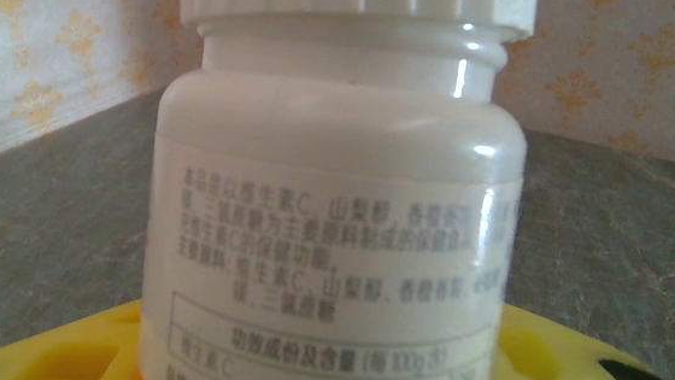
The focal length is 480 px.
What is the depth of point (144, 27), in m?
0.62
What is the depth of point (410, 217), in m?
0.05
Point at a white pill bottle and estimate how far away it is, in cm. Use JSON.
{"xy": [338, 181], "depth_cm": 5.0}
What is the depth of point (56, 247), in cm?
36.2
